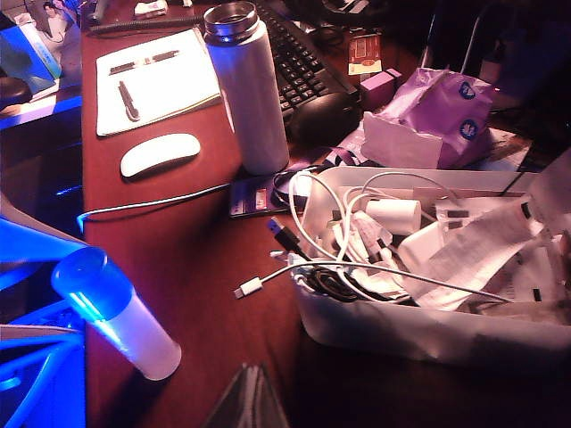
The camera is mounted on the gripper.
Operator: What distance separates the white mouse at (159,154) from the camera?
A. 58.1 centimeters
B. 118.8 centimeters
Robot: A
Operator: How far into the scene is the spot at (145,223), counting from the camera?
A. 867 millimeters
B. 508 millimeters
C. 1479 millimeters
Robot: B
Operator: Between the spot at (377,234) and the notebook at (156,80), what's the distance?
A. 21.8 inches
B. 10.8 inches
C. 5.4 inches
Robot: A
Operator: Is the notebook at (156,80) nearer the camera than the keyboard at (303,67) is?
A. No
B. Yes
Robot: A
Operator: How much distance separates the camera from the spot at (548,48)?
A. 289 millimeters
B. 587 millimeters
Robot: B
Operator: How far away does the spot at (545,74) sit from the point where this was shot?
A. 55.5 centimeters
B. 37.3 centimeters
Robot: A
